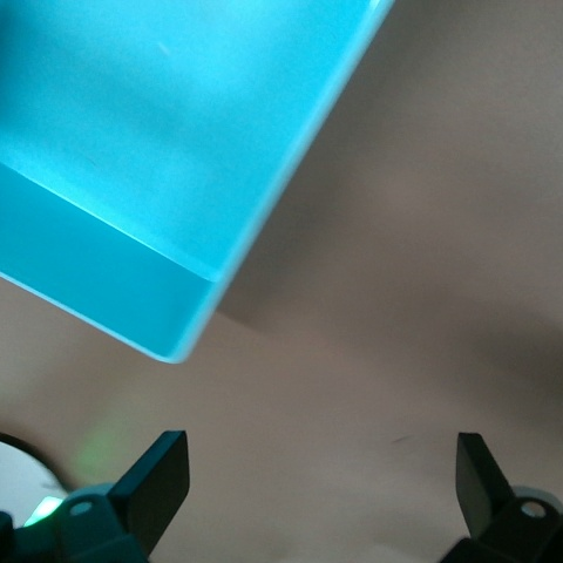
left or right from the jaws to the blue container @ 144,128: left
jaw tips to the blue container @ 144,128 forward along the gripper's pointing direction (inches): 7.6
